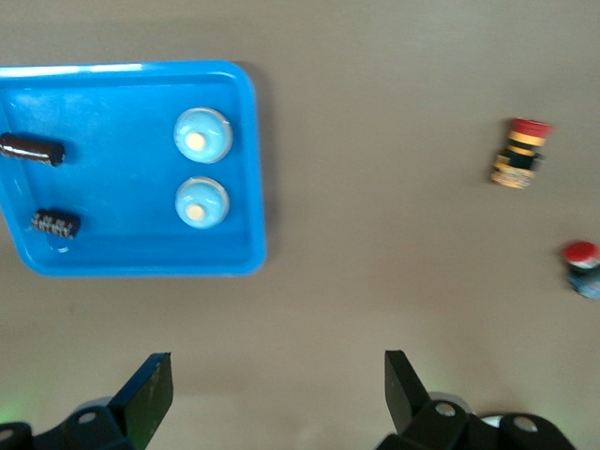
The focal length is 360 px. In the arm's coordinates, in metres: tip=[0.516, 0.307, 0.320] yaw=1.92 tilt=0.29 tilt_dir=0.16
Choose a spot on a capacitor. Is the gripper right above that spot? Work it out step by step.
Capacitor: at (33, 149)
Going straight down, the gripper lands at: (304, 174)
Error right in the picture ≈ -0.322 m
Error up in the picture ≈ 0.039 m
Picture right, in the arm's axes = (cos(yaw), sin(yaw)) = (cos(1.92), sin(1.92)) = (-0.342, 0.940)
Picture up, in the arm's axes = (-sin(yaw), cos(yaw)) = (-0.940, -0.342)
Move = error right · picture right + error up · picture up = -0.322 · (-0.342, 0.940) + 0.039 · (-0.940, -0.342) = (0.073, -0.316) m
New position = tip + move = (0.516, 0.307) + (0.073, -0.316) = (0.589, -0.009) m
Distance to move = √(0.073² + (-0.316)²) = 0.324 m
Lined up (within 0.02 m)? 0.324 ≥ 0.02, so no
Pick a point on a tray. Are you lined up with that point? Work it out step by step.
Tray: at (123, 112)
Going straight down, the gripper lands at: (304, 174)
Error right in the picture ≈ -0.219 m
Error up in the picture ≈ 0.077 m
Picture right, in the arm's axes = (cos(yaw), sin(yaw)) = (cos(1.92), sin(1.92)) = (-0.342, 0.940)
Picture up, in the arm's axes = (-sin(yaw), cos(yaw)) = (-0.940, -0.342)
Move = error right · picture right + error up · picture up = -0.219 · (-0.342, 0.940) + 0.077 · (-0.940, -0.342) = (0.003, -0.232) m
New position = tip + move = (0.516, 0.307) + (0.003, -0.232) = (0.519, 0.075) m
Distance to move = √(0.003² + (-0.232)²) = 0.232 m
Lined up (within 0.02 m)? 0.232 ≥ 0.02, so no
